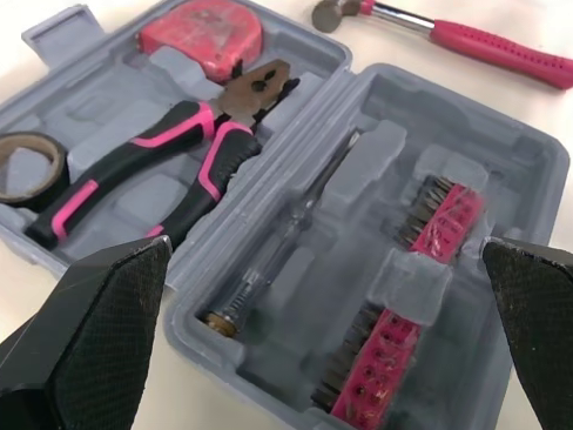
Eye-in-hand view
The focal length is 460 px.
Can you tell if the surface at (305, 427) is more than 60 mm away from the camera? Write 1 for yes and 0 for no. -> 1
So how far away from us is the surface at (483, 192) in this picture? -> 22.2 cm
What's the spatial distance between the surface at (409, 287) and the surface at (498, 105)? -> 16.2 cm
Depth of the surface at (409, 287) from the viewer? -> 18.7 cm
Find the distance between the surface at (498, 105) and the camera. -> 28.5 cm
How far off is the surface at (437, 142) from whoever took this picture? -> 24.5 cm
